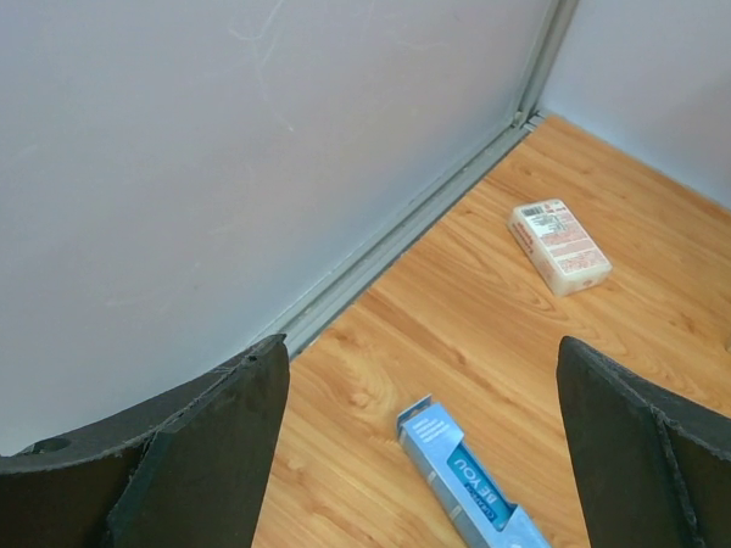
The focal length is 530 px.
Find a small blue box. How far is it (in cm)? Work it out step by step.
Pixel: (498, 530)
Edge pixels: (449, 516), (495, 483)
Apparent size = sqrt((495 - 449)^2 + (516 - 483)^2) = 57 px
True size ≈ 4.2 cm
Depth = focal length * true size / apparent size = 530 * 4.2 / 57 = 39.1 cm
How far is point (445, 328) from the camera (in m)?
0.503
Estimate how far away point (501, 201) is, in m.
0.633
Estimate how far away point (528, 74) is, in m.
0.757
